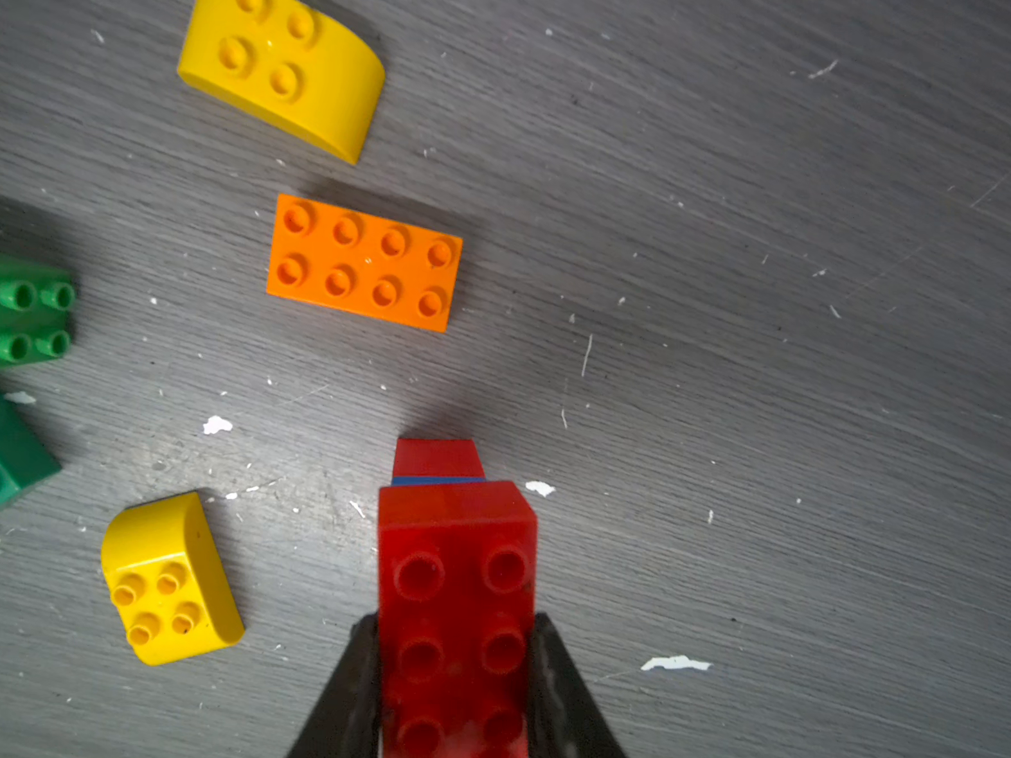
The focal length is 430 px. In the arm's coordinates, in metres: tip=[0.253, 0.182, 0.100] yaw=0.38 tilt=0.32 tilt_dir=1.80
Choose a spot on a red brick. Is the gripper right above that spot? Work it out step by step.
Red brick: pixel (455, 532)
Spot straight below the gripper: (461, 635)
Error right in the picture: about -0.001 m
Error up in the picture: about 0.027 m
Picture right, in the arm's axes = (cos(yaw), sin(yaw)) = (cos(0.38), sin(0.38)) = (0.929, 0.371)
Picture up, in the arm's axes = (-sin(yaw), cos(yaw)) = (-0.371, 0.929)
Move = error right * picture right + error up * picture up = -0.001 * (0.929, 0.371) + 0.027 * (-0.371, 0.929) = (-0.011, 0.025) m
Target = tip + move = (0.253, 0.182) + (-0.011, 0.025) = (0.242, 0.207) m
Length of the move = sqrt((-0.011)^2 + 0.025^2) = 0.027 m
Lined up (within 0.02 m)? 0.027 >= 0.02, so no
